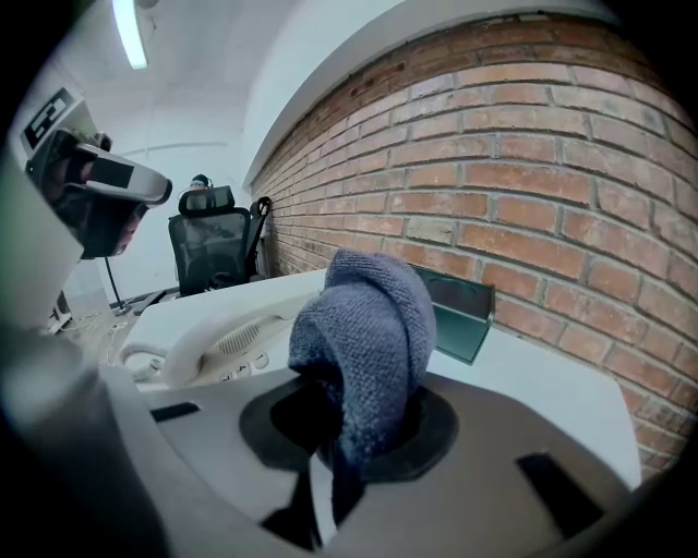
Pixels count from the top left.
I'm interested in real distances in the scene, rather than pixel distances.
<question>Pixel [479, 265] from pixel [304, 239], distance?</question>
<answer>Close to 76.8 cm.</answer>
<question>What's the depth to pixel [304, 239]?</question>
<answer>Somewhere near 82.9 cm.</answer>
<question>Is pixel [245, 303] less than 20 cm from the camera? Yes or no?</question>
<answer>no</answer>
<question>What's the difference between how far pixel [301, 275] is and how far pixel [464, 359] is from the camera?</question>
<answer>Pixel [301, 275] is 32.5 cm farther back.</answer>
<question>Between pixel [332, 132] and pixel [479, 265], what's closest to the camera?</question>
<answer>Going with pixel [479, 265].</answer>
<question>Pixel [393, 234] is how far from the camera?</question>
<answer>I'd estimate 41.0 cm.</answer>
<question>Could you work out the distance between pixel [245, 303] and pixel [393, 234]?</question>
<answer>My estimate is 38.7 cm.</answer>
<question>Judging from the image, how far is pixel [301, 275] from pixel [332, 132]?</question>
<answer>About 55.7 cm, straight-line.</answer>
